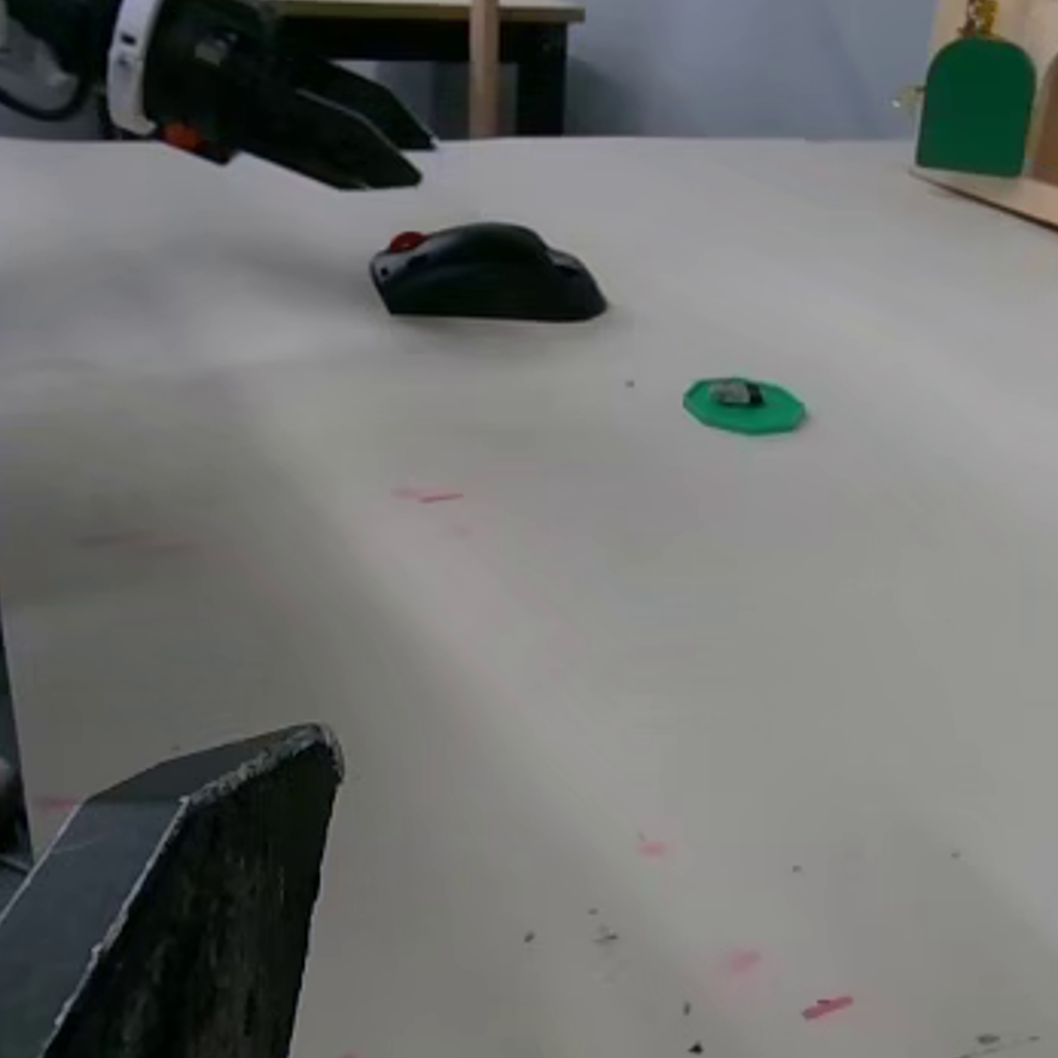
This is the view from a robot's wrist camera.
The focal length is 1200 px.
Query: Do you know how wide the mouse at (483, 269) is in millimetres?
Result: ~39 millimetres
Query: Sanity check: how long is the mouse at (483, 269) really in millimetres?
Result: ~96 millimetres
